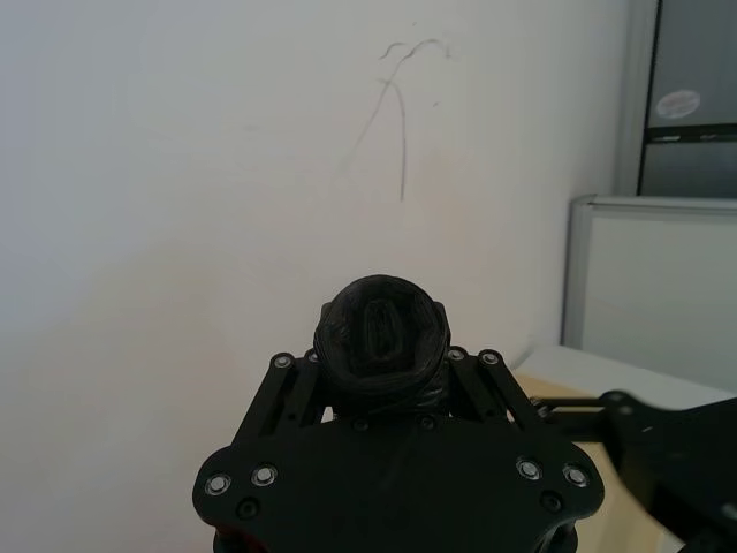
Estimate depth: the point at [131, 323]. Measure in millimeters.
Answer:
~275 millimeters
Say the depth of the point at [184, 258]. Measure in millimeters.
Answer:
~295 millimeters
I'm checking: the point at [194, 325] further than 400 millimeters from the camera?
Answer:
no
What's the distance to the point at [65, 235] from the camera position in millimeters?
Answer:
~241 millimeters
Depth reading at the point at [145, 142] in millimeters?
Answer:
~260 millimeters
What's the distance to the point at [493, 324] from the camera position in millimeters?
Answer:
~656 millimeters
Depth of the point at [548, 161] from the viewer in millimeters?
Answer:
~669 millimeters
